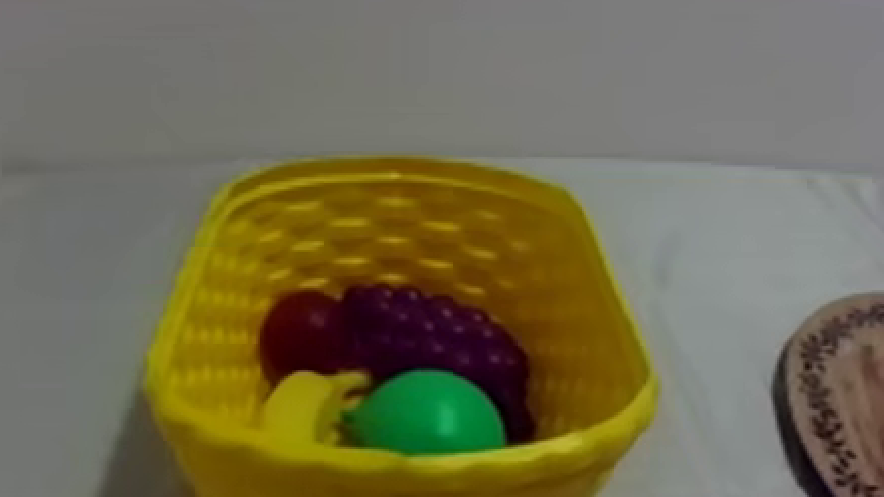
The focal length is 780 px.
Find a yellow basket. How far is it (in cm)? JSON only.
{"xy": [462, 230], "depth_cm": 42.4}
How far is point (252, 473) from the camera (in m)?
0.256
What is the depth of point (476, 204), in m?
0.415
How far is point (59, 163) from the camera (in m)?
0.697
